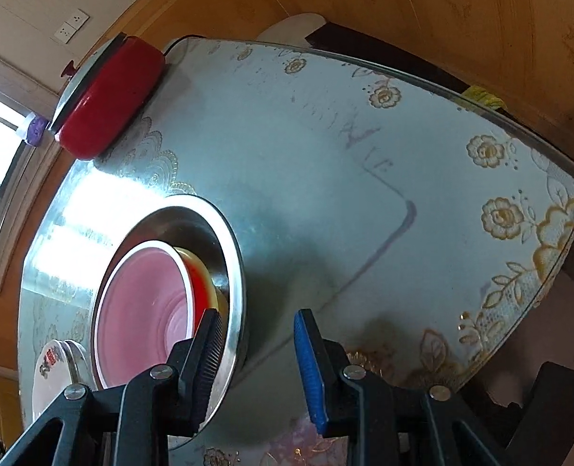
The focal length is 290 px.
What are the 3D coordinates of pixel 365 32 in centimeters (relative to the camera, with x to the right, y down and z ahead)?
(38.3, -90.6, 106.5)

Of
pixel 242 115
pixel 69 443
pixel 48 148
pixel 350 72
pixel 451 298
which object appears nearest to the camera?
pixel 69 443

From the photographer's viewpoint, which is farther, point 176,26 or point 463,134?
point 176,26

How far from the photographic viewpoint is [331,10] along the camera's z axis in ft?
3.484

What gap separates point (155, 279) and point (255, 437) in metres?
0.136

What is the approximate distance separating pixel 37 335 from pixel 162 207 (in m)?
0.579

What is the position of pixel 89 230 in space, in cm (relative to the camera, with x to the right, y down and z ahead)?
(-34.4, -0.5, 42.4)

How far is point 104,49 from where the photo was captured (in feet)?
1.367

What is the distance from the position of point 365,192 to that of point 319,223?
0.038 metres

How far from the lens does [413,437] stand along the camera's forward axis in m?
0.064

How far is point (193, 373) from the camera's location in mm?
76

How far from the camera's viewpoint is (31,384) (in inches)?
15.67

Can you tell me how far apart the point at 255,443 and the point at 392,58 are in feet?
2.893

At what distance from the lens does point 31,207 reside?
1.161 m

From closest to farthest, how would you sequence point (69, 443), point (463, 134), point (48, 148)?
point (69, 443)
point (463, 134)
point (48, 148)

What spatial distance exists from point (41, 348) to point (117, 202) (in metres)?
0.375

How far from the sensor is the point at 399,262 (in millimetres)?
159

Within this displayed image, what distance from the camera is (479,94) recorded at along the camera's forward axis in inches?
18.92

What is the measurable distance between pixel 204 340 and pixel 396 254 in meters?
0.117

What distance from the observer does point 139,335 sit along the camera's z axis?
20.3cm

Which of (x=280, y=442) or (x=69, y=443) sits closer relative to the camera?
(x=69, y=443)

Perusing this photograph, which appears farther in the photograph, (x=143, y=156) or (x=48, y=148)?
(x=48, y=148)

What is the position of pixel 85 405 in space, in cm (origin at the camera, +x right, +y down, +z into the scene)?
(-5.3, 4.7, 5.5)
